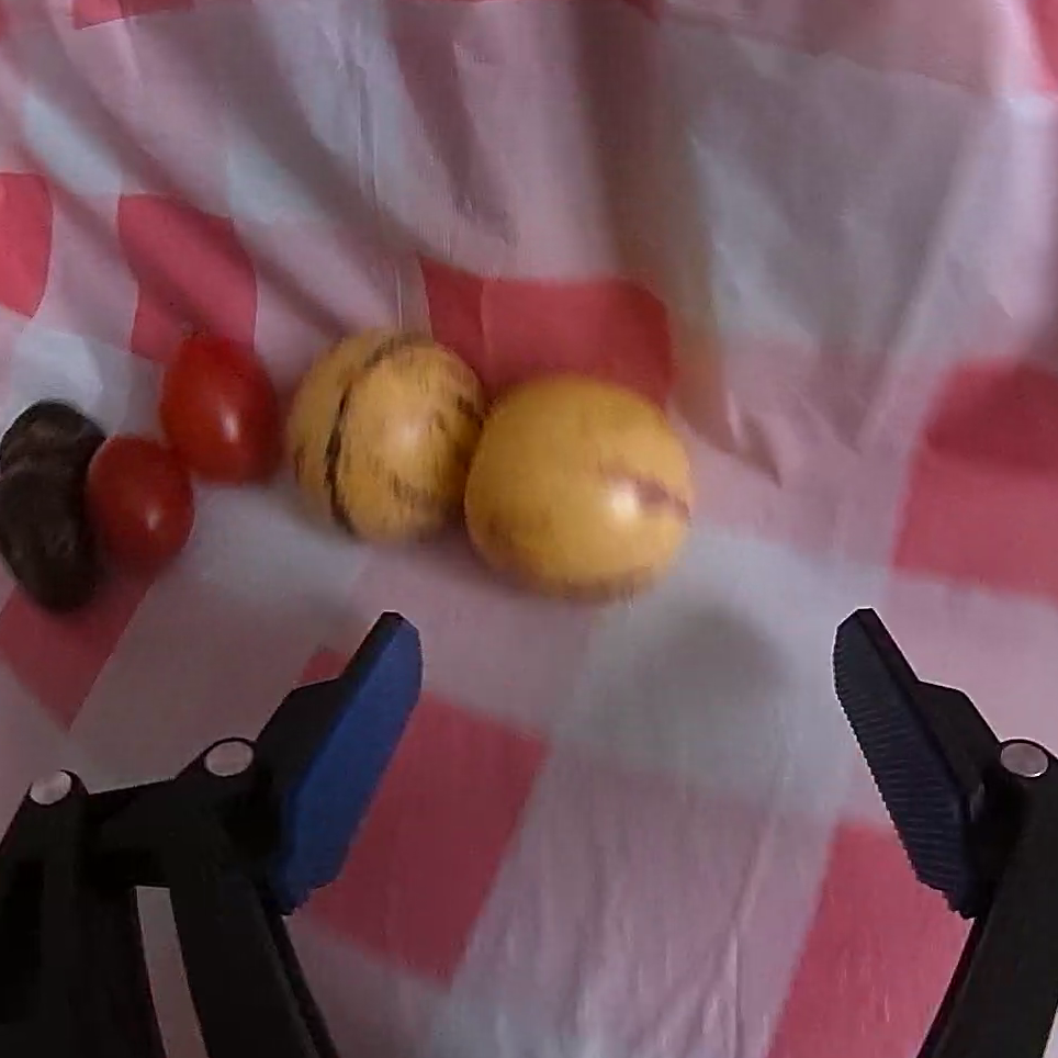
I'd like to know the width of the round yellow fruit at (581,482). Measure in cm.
4.0 centimeters
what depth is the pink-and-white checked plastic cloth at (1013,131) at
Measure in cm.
7.2 centimeters
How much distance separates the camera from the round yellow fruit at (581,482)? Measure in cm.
11.4 centimeters
